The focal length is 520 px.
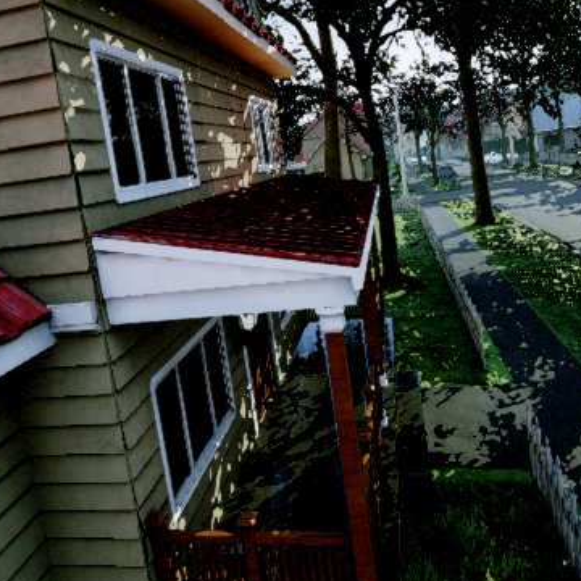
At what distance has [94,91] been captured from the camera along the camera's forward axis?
409 cm

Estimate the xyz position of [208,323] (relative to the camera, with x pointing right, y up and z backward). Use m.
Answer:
(-0.97, -0.34, -6.27)

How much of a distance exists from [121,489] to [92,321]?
1441mm

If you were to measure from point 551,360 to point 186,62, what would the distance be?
830 centimetres

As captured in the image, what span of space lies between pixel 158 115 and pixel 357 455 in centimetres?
387

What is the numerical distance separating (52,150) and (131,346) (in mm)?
1726

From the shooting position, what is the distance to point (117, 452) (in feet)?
14.4

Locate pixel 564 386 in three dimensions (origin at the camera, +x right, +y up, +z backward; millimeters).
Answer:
(4557, -1520, -8925)

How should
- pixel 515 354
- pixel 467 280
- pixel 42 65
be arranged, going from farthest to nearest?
pixel 467 280 > pixel 515 354 > pixel 42 65

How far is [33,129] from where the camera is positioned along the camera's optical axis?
148 inches

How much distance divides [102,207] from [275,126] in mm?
7233

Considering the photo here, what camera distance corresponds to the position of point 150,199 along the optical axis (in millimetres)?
4984

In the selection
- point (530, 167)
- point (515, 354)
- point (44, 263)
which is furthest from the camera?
point (530, 167)

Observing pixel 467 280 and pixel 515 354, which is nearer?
pixel 515 354

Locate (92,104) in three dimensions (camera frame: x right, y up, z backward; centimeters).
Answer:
(-162, 154, -405)

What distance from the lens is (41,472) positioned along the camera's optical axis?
4589 millimetres

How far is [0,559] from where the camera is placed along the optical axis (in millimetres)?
4282

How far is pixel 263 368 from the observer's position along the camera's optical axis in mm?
8733

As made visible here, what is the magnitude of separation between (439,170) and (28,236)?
171ft

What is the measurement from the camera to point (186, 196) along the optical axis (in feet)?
19.1

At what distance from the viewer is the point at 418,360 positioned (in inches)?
415

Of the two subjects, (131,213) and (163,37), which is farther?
(163,37)

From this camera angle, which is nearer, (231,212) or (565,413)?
(231,212)
